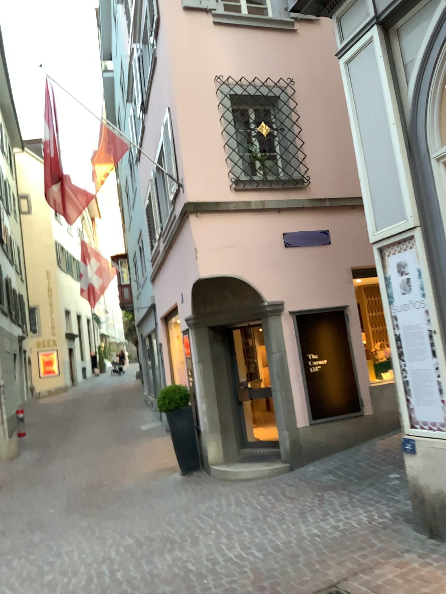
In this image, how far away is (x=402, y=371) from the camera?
400 cm

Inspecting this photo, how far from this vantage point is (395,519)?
414 centimetres

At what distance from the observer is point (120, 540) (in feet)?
15.1

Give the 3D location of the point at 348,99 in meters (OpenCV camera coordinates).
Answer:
(1.12, -1.69, 4.41)

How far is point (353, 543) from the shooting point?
3.83 m

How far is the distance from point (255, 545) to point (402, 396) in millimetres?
1691

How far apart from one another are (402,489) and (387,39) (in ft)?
13.1

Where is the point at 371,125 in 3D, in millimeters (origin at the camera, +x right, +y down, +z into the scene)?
(1241, -1372, 4133)

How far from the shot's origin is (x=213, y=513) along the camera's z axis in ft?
16.3

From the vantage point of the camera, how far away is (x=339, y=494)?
4.94m

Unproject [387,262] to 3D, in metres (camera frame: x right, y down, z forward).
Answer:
(1.36, -0.23, 4.09)

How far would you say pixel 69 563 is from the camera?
4.32 metres

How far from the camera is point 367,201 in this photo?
419 centimetres

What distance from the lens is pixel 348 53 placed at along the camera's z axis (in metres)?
4.34
